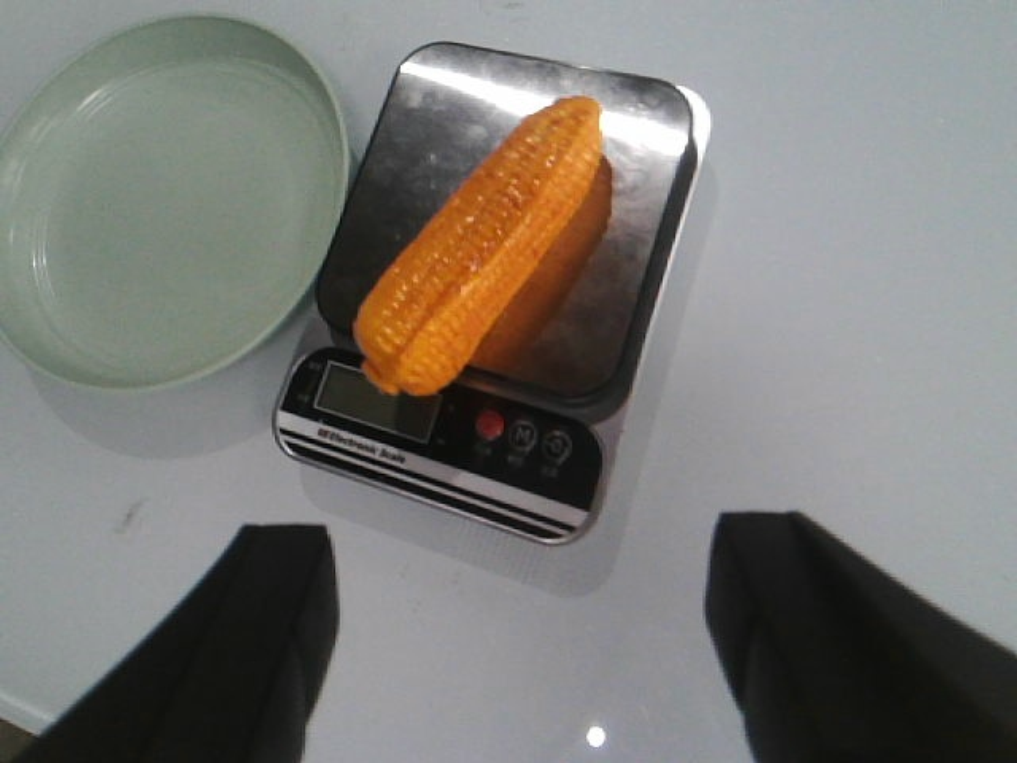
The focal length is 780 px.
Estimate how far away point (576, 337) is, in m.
0.31
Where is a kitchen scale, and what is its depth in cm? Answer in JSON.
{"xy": [510, 449], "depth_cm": 31.7}
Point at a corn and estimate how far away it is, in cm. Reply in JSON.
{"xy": [439, 298], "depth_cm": 28.3}
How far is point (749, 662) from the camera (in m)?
0.10
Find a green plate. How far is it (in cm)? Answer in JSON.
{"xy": [175, 170], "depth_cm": 40.8}
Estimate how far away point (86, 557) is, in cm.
36.7
